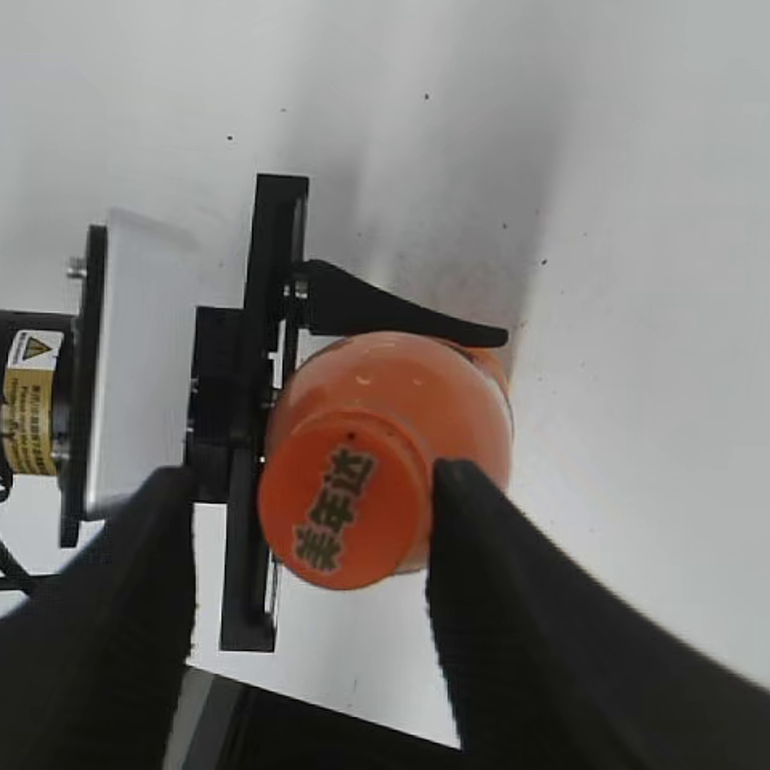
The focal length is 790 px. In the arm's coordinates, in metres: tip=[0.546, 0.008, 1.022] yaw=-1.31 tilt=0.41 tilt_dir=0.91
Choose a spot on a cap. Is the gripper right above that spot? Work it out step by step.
Cap: pixel (340, 506)
Where the gripper would land: (333, 496)
Error right in the image: about 0.002 m
Error up in the image: about -0.001 m
Image right, in the arm's axes = (cos(yaw), sin(yaw)) = (cos(-1.31), sin(-1.31)) = (0.258, -0.966)
Image up, in the arm's axes = (-sin(yaw), cos(yaw)) = (0.966, 0.258)
Move = error right * image right + error up * image up = 0.002 * (0.258, -0.966) + (-0.001) * (0.966, 0.258) = (0.000, -0.002) m
Target = tip + move = (0.546, 0.008) + (0.000, -0.002) = (0.546, 0.006) m
Distance to move = sqrt(0.000^2 + (-0.002)^2) = 0.002 m
Lined up (within 0.02 m)? 0.002 < 0.02, so yes
